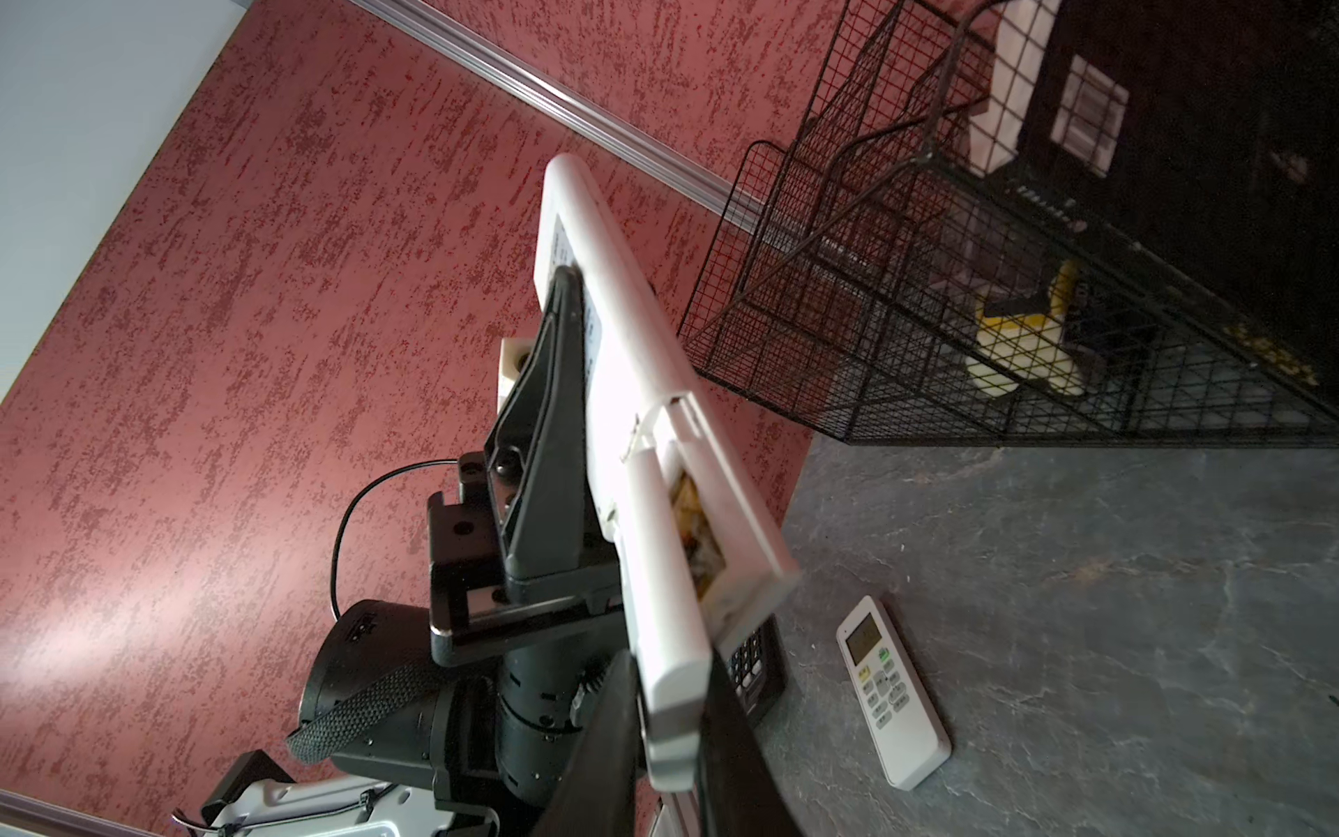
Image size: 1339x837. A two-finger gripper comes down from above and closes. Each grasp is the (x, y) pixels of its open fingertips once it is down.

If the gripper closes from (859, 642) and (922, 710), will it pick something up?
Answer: No

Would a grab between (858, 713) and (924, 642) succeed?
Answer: Yes

